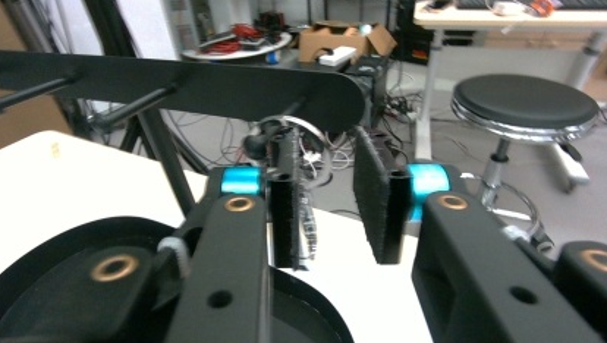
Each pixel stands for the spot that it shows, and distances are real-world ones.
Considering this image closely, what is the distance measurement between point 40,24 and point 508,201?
6.596 ft

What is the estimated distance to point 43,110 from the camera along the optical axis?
1.31 meters

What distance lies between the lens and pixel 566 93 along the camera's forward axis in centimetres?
77.9

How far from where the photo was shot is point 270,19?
2.82m

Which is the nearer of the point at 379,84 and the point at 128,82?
the point at 128,82

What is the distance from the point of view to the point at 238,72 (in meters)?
0.13

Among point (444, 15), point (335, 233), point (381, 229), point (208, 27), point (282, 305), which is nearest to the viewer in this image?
point (381, 229)

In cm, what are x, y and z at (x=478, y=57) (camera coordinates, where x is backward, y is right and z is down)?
(-153.5, 84.5, -54.9)

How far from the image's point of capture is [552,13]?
1.02 m

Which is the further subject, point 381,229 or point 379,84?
point 379,84

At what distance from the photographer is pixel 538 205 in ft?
4.13

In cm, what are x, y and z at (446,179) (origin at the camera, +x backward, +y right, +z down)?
(-8.7, 3.9, 0.2)

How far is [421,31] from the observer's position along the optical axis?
237.8cm

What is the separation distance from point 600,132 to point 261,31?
2.40 metres

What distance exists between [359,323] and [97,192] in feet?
1.12

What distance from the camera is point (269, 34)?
2.71m

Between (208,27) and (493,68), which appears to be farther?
(208,27)

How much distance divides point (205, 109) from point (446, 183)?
4.39 inches

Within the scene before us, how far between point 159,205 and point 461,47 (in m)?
1.63

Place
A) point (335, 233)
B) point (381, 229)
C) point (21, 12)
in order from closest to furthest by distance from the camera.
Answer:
point (381, 229), point (335, 233), point (21, 12)

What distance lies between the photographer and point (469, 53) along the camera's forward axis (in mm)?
1538

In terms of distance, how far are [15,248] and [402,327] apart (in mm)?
379

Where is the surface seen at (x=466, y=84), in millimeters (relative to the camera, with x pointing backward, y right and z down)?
(-853, 438, -234)
